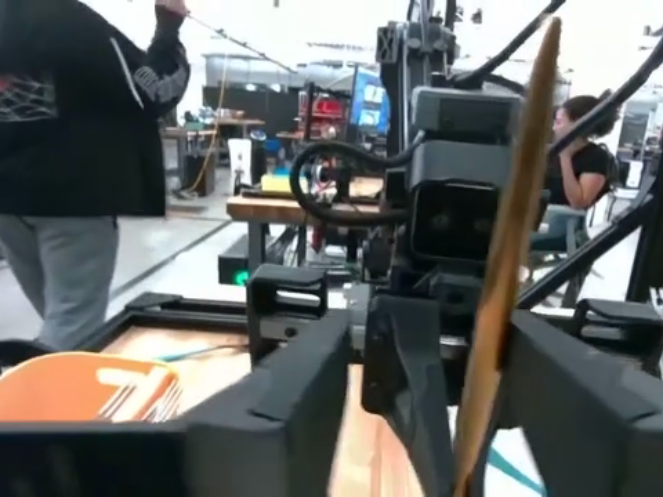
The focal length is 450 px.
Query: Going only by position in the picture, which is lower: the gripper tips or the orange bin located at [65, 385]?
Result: The orange bin located at [65, 385] is lower in the picture.
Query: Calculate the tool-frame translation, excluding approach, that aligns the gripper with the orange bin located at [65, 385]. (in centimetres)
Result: The alignment correction needed for the orange bin located at [65, 385] in the gripper's own frame is 30.6 centimeters left and 19.6 centimeters down.
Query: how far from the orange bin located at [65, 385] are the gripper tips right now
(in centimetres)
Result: The distance from the fingertips to the orange bin is 43.5 centimeters.
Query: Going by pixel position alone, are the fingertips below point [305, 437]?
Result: No.
